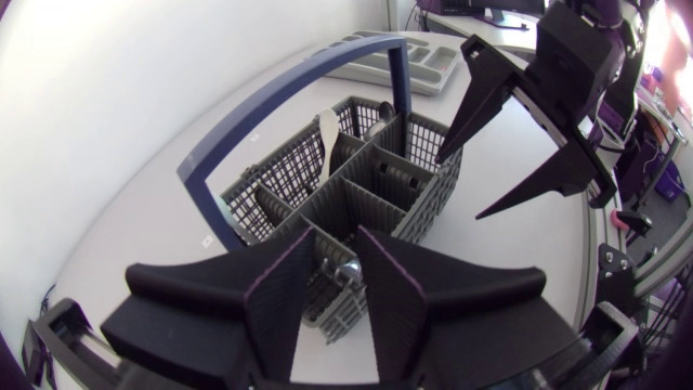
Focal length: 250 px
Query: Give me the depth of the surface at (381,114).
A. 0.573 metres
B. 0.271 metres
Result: B
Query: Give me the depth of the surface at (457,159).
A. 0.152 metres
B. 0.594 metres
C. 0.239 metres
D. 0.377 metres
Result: C
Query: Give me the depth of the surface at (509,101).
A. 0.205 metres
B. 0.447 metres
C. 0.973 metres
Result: B
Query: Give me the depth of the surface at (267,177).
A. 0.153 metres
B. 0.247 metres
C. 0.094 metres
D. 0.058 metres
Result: B
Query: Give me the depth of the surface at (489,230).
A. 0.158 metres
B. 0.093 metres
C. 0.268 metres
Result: C
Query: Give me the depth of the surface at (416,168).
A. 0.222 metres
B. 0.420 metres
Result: A
